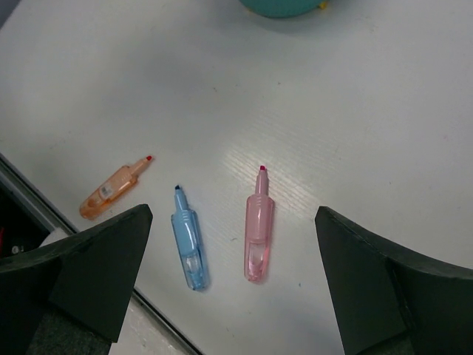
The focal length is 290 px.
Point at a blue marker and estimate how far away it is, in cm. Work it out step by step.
Pixel: (186, 228)
Edge pixels: (177, 186), (199, 290)
Span in pixels = sqrt((199 - 177)^2 + (290 - 186)^2) = 106 px
True span ≈ 11.4 cm
Depth = focal length * true span / span in pixels = 290 * 11.4 / 106 = 31.2 cm
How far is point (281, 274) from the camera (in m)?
0.282
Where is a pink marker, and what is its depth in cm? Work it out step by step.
Pixel: (260, 205)
Edge pixels: (254, 282), (263, 166)
Span in pixels = sqrt((263 - 254)^2 + (282 - 166)^2) = 116 px
True span ≈ 11.6 cm
Depth = focal length * true span / span in pixels = 290 * 11.6 / 116 = 29.0 cm
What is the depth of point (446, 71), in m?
0.279
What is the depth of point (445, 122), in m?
0.270
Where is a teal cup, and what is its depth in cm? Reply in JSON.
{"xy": [278, 12], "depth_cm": 31.9}
